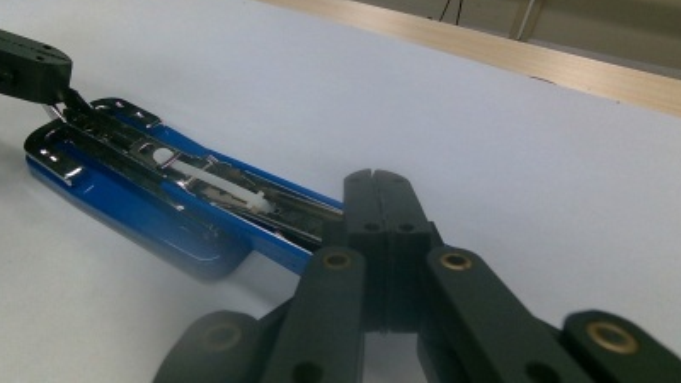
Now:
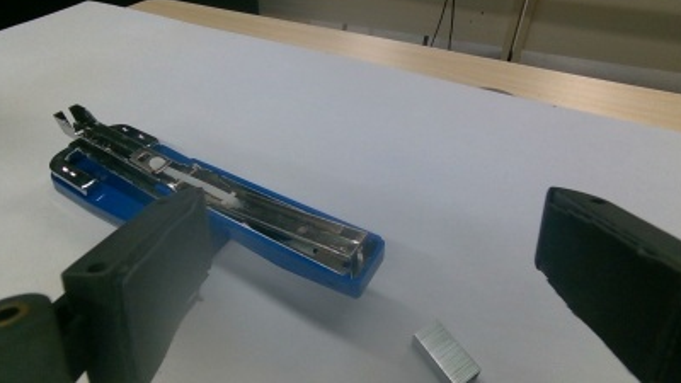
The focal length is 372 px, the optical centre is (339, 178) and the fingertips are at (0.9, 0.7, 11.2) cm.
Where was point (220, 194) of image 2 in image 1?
[244, 195]
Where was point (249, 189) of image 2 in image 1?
[281, 188]
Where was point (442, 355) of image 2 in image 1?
out of view
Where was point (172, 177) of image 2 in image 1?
[182, 173]
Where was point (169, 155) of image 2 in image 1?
[176, 144]
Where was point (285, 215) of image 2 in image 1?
[328, 221]
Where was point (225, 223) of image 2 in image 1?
[249, 231]
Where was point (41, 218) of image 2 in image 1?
[15, 209]
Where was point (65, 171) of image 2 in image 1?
[44, 154]
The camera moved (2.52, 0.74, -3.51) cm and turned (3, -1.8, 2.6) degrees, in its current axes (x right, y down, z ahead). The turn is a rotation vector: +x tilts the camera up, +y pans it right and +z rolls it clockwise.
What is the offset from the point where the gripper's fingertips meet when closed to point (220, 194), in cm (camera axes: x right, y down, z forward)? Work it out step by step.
Match in image 1: (244, 195)
Lens distortion: small
With the camera's turn undone = (244, 195) rotated by (-3, 1.8, -2.6) degrees = (257, 218)
Shift in x = 257 - 220 = 37 px
Pixels from centre = 257 - 339 = -82 px
Depth = (focal length × move right - pixels from centre × move ahead) / shift = (372 × 2.52 - (-82) × (-3.51)) / 37 = (937.44 - 287.82) / 37 = 649.62 / 37 = 17.6 cm
Right of the camera = (x - centre x) × depth / focal length = (220 - 339) × 17.6 / 372 = -5.6 cm
Down from the camera = (y - centre y) × depth / focal length = (194 - 178) × 17.6 / 372 = 0.8 cm
From the fingertips = (right, down, depth) - fingertips = (-5.6, 0.8, 17.6) - (0.9, 0.7, 11.2) = (-6.5, 0.1, 6.4) cm
If I closed now, would that point be between the fingertips? no
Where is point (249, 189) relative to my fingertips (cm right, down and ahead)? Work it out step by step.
Match in image 1: (281, 188)
Lens distortion: small
With the camera's turn undone = (281, 188) rotated by (-3, 1.8, -2.6) degrees = (294, 210)
Shift in x = 294 - 249 = 45 px
Pixels from centre = 294 - 339 = -45 px
Depth = (focal length × move right - pixels from centre × move ahead) / shift = (372 × 2.52 - (-45) × (-3.51)) / 45 = (937.44 - 157.95) / 45 = 779.49 / 45 = 17.3 cm
Right of the camera = (x - centre x) × depth / focal length = (249 - 339) × 17.3 / 372 = -4.2 cm
Down from the camera = (y - centre y) × depth / focal length = (189 - 178) × 17.3 / 372 = 0.5 cm
From the fingertips = (right, down, depth) - fingertips = (-4.2, 0.5, 17.3) - (0.9, 0.7, 11.2) = (-5.1, -0.2, 6.1) cm
If I closed now, would that point be between the fingertips? no
